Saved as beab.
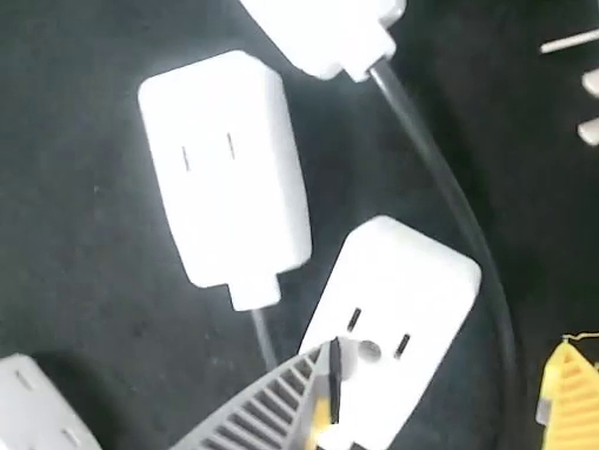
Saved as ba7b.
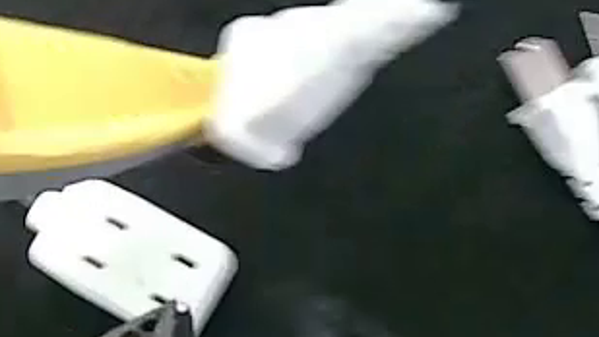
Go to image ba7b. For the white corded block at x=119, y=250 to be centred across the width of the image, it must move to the right.
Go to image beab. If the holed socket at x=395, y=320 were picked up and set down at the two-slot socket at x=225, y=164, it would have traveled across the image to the left.
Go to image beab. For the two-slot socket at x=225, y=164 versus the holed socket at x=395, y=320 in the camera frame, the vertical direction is up.
